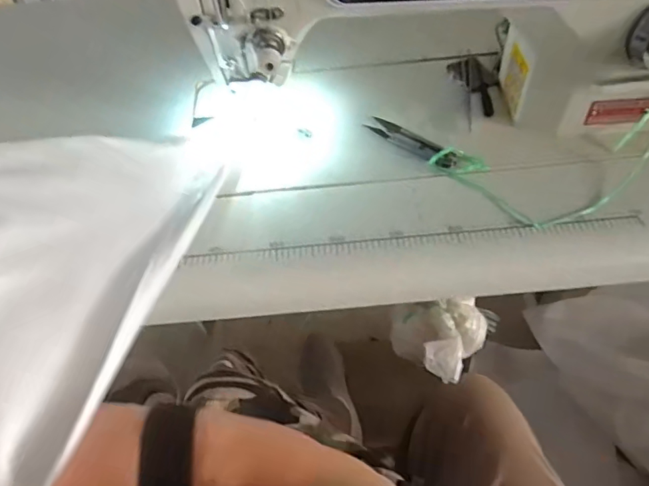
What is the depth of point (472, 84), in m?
0.52
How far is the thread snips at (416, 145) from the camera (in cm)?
50.2
